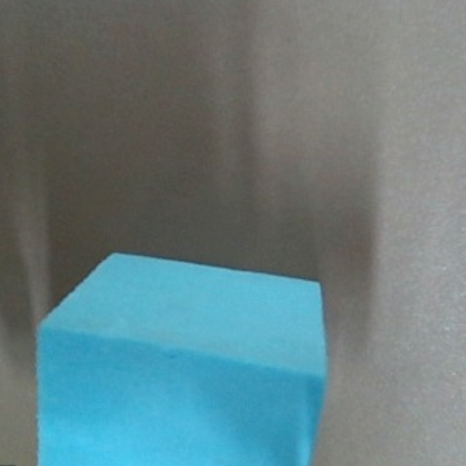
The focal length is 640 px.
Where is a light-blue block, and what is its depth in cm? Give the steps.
Position in the image: (184, 369)
Opposite edges: (38, 403), (313, 443)
Span in pixels = √((313 - 38)² + (443 - 403)²) = 278 px
True span ≈ 5.7 cm
Distance from the camera = focal length × true span / span in pixels = 640 × 5.7 / 278 = 13.1 cm
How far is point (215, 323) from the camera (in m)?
0.14
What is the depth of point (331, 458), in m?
0.20
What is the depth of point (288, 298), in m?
0.16
